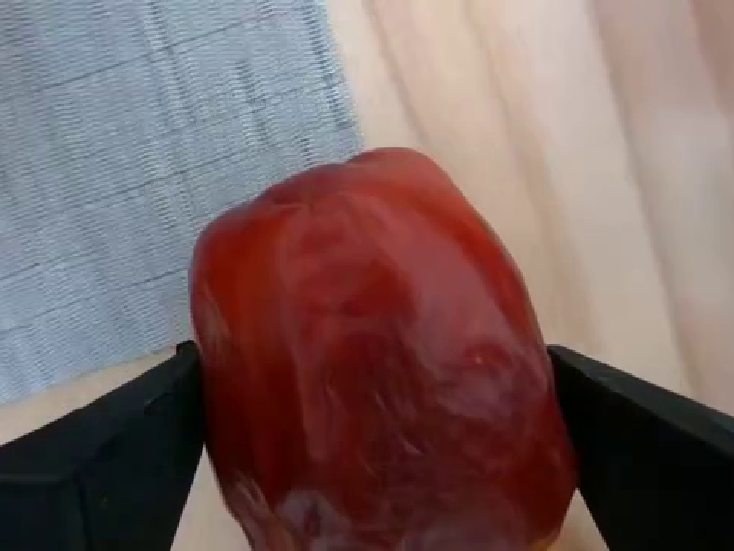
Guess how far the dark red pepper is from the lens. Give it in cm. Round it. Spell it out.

Eight centimetres

